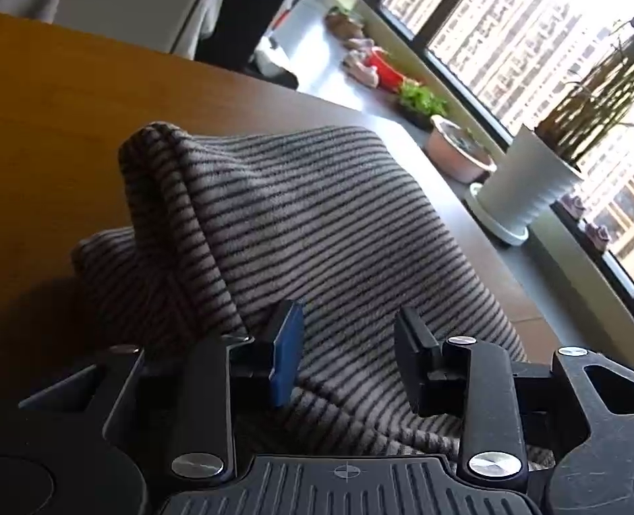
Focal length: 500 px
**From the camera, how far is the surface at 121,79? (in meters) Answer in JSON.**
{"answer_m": 0.31}

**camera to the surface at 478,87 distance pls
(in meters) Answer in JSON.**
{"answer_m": 2.56}

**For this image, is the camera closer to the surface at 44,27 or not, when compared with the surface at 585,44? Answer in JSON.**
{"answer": true}

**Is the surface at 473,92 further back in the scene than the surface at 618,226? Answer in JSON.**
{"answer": true}

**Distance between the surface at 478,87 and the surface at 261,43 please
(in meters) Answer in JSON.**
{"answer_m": 1.41}

